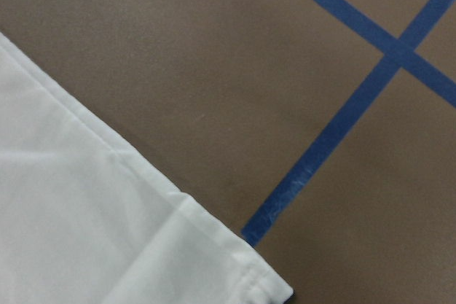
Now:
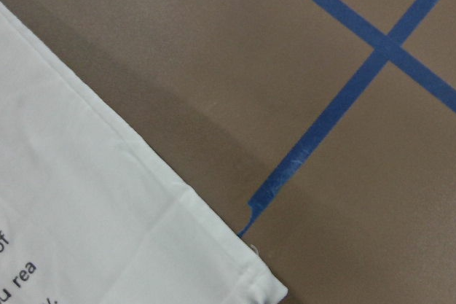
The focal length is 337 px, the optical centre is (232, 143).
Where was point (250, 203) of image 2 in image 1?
[243, 231]
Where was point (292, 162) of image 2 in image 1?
[292, 183]
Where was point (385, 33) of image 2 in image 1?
[396, 37]
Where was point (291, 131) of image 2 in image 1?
[291, 147]
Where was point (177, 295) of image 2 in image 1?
out of view
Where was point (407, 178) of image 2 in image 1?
[426, 202]
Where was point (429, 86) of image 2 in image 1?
[448, 96]
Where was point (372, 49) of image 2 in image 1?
[382, 54]
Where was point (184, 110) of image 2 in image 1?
[167, 123]
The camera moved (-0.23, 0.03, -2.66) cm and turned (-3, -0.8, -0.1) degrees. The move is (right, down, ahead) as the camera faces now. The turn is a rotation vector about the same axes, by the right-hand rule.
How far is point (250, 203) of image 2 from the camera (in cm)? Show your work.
In image 1: (243, 231)
Lens distortion: small
Corrected for the turn = (243, 231) rotated by (3, 0.8, 0.1) degrees = (247, 212)
Disparity in y = 212 - 203 = 9 px, too small to triangulate
Depth ~ 19.1 cm
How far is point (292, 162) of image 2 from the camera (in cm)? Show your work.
In image 1: (292, 183)
Lens distortion: small
Corrected for the turn = (292, 183) rotated by (3, 0.8, 0.1) degrees = (297, 165)
Disparity in x = 297 - 292 = 5 px, too small to triangulate
Depth ~ 19.1 cm
